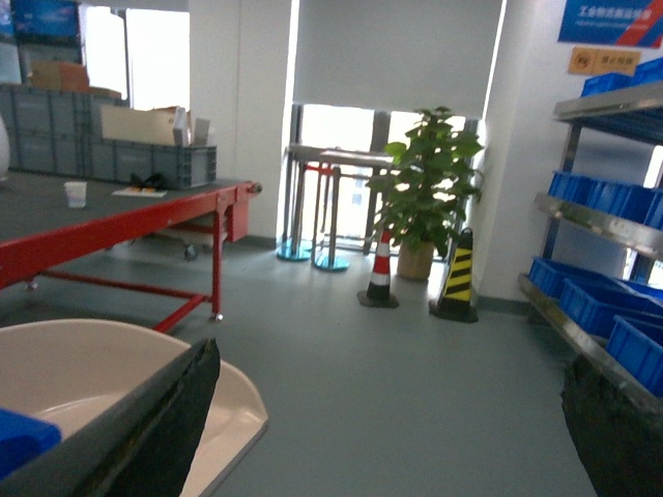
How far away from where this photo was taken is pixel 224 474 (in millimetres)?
246

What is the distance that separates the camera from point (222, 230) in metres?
2.527

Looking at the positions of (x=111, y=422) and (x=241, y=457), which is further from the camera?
(x=241, y=457)

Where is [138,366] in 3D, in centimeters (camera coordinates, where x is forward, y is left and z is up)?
(29.0, 14.1, -7.8)

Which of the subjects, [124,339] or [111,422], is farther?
[124,339]

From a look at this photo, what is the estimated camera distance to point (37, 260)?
119.9cm

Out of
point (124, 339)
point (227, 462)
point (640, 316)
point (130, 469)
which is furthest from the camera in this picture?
point (640, 316)

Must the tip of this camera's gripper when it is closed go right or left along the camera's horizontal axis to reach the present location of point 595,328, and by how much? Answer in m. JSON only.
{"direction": "right", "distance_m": 1.229}

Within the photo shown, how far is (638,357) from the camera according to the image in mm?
1652

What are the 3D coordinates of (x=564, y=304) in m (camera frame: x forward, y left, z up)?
(2.289, -1.244, -0.273)

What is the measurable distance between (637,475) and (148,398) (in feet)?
0.292

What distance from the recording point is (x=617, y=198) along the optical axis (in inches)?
75.35

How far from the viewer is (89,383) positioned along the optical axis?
282 millimetres

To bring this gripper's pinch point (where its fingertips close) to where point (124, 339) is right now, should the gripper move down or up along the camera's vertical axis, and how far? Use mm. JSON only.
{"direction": "down", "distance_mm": 37}

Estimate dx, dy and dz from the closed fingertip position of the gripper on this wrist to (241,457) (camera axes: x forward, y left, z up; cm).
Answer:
(16.4, 7.2, -10.7)

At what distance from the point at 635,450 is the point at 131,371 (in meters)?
0.297

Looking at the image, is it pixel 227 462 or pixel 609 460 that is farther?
pixel 227 462

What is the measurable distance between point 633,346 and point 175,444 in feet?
6.765

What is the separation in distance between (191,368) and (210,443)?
199mm

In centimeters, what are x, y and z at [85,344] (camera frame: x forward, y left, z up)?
(28.6, 17.6, -6.2)

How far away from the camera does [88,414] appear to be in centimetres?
26.7

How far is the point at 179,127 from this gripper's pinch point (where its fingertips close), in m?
2.271

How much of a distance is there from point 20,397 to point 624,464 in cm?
31.8

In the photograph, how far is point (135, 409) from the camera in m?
0.073

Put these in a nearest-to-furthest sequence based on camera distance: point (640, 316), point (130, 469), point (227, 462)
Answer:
point (130, 469)
point (227, 462)
point (640, 316)

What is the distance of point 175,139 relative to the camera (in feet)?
7.072

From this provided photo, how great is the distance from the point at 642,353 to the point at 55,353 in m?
1.974
